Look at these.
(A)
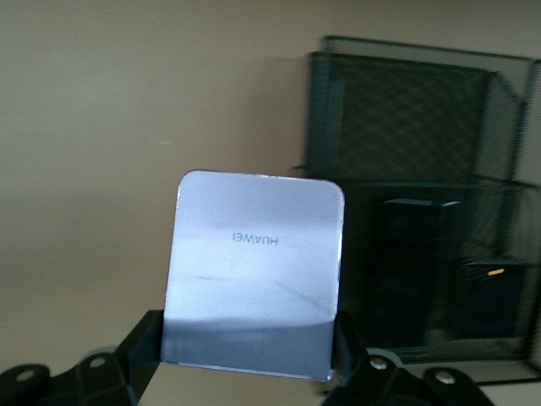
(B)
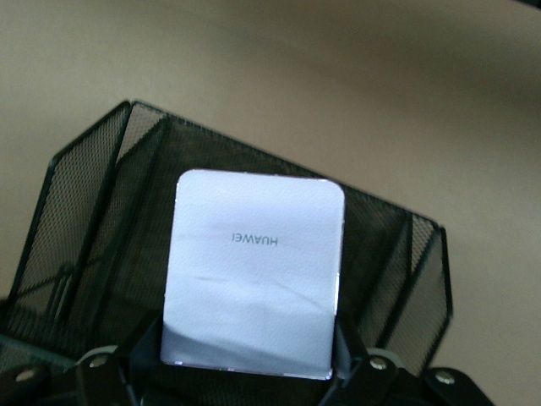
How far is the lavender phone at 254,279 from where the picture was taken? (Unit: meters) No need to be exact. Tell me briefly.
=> The lavender phone at 254,279 sits 0.14 metres from the camera.
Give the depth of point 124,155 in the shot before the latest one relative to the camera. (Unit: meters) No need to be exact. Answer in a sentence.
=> Point 124,155 in the shot before the latest one appears at a camera distance of 0.39 metres.
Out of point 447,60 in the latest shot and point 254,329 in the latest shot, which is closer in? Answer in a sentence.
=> Of point 254,329 in the latest shot and point 447,60 in the latest shot, the one nearer the lens is point 254,329 in the latest shot.
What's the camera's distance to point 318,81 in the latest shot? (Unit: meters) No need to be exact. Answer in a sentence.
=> Relative to the camera, point 318,81 in the latest shot sits at a depth of 0.30 metres.
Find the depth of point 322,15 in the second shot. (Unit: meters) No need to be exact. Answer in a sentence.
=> The camera is separated from point 322,15 in the second shot by 0.29 metres.
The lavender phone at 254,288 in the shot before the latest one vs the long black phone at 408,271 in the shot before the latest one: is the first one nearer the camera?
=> yes
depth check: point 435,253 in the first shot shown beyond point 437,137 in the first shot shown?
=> no
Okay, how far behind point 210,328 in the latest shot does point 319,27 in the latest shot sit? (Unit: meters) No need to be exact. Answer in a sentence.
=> Taking point 210,328 in the latest shot as the reference, point 319,27 in the latest shot is farther away by 0.15 metres.
